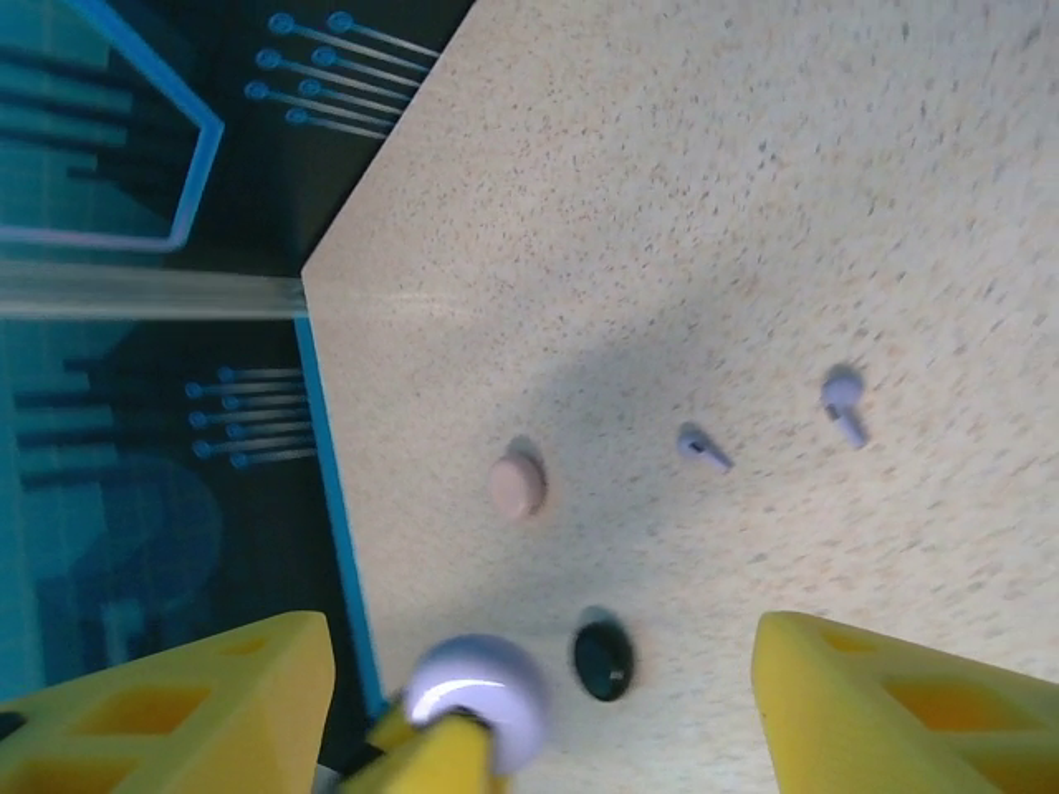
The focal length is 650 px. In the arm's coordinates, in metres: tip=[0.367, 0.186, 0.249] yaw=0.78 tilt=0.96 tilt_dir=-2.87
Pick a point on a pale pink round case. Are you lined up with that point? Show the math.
Pale pink round case: pixel (517, 485)
Where the gripper would land, going straight down: (1038, 471)
Error right in the image ≈ -0.297 m
Error up in the image ≈ -0.042 m
Image right, in the arm's axes = (cos(yaw), sin(yaw)) = (cos(0.78), sin(0.78)) = (0.711, 0.703)
Image up, in the arm's axes = (-sin(yaw), cos(yaw)) = (-0.703, 0.711)
Move = error right × image right + error up × image up = -0.297 × (0.711, 0.703) + (-0.042) × (-0.703, 0.711) = (-0.182, -0.239) m
Target = tip + move = (0.367, 0.186) + (-0.182, -0.239) = (0.185, -0.053) m
Distance to move = √((-0.182)² + (-0.239)²) = 0.300 m
Lined up (within 0.02 m)? 0.300 ≥ 0.02, so no
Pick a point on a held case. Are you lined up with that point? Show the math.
Held case: pixel (480, 695)
Where the gripper would land, going straight down: (1038, 471)
Error right in the image ≈ -0.094 m
Error up in the image ≈ -0.061 m
Image right, in the arm's axes = (cos(yaw), sin(yaw)) = (cos(0.78), sin(0.78)) = (0.711, 0.703)
Image up, in the arm's axes = (-sin(yaw), cos(yaw)) = (-0.703, 0.711)
Move = error right × image right + error up × image up = -0.094 × (0.711, 0.703) + (-0.061) × (-0.703, 0.711) = (-0.024, -0.109) m
Target = tip + move = (0.367, 0.186) + (-0.024, -0.109) = (0.343, 0.077) m
Distance to move = √((-0.024)² + (-0.109)²) = 0.112 m
Lined up (within 0.02 m)? 0.112 ≥ 0.02, so no
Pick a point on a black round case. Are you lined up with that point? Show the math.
Black round case: pixel (604, 659)
Where the gripper would land, going straight down: (1038, 471)
Error right in the image ≈ -0.211 m
Error up in the image ≈ -0.140 m
Image right, in the arm's axes = (cos(yaw), sin(yaw)) = (cos(0.78), sin(0.78)) = (0.711, 0.703)
Image up, in the arm's axes = (-sin(yaw), cos(yaw)) = (-0.703, 0.711)
Move = error right × image right + error up × image up = -0.211 × (0.711, 0.703) + (-0.140) × (-0.703, 0.711) = (-0.052, -0.248) m
Target = tip + move = (0.367, 0.186) + (-0.052, -0.248) = (0.315, -0.062) m
Distance to move = √((-0.052)² + (-0.248)²) = 0.253 m
Lined up (within 0.02 m)? 0.253 ≥ 0.02, so no
